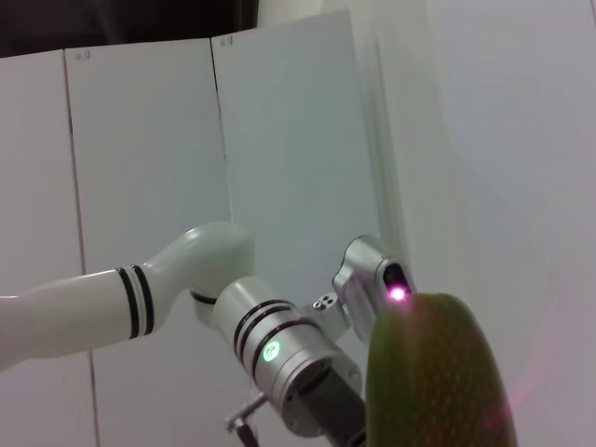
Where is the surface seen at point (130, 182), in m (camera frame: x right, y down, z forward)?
(-0.439, -0.108, 1.433)

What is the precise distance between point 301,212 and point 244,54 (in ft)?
1.449

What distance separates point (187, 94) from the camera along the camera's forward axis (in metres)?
1.461

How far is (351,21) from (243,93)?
1.080 feet

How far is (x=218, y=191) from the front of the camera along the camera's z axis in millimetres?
1436

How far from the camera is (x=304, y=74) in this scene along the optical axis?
4.702 feet

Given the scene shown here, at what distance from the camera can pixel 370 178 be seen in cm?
139.5

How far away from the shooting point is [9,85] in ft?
4.708

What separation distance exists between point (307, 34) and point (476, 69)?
716mm

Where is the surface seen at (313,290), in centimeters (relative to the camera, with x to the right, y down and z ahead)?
(2.2, 15.9, 138.7)

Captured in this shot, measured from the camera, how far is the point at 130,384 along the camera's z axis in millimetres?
1418

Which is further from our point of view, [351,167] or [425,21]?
[351,167]

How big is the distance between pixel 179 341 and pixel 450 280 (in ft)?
2.377

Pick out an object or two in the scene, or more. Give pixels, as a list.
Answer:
- glowing magenta lamp (398,294)
- cucumber (439,372)

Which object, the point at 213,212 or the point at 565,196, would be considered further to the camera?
the point at 213,212

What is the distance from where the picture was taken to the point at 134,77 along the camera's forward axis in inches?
57.47

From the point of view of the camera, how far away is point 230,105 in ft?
4.747

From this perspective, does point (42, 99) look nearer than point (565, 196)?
No
